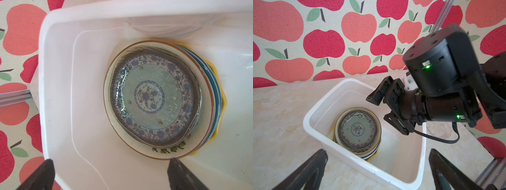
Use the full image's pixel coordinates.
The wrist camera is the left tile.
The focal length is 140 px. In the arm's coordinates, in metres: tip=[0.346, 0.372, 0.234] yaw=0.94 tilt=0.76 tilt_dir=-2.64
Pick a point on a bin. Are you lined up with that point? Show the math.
Bin: at (85, 131)
Spot straight below the gripper: (179, 105)
Error right in the image ≈ -0.150 m
Error up in the image ≈ -0.064 m
Image right, in the arm's axes = (cos(yaw), sin(yaw)) = (cos(0.94), sin(0.94)) = (0.590, 0.808)
Image up, in the arm's axes = (-sin(yaw), cos(yaw)) = (-0.808, 0.590)
Move = error right × image right + error up × image up = -0.150 × (0.590, 0.808) + (-0.064) × (-0.808, 0.590) = (-0.037, -0.159) m
Target = tip + move = (0.346, 0.372) + (-0.037, -0.159) = (0.309, 0.213) m
Length of the move = √((-0.037)² + (-0.159)²) = 0.163 m
Lined up (within 0.02 m)? 0.163 ≥ 0.02, so no
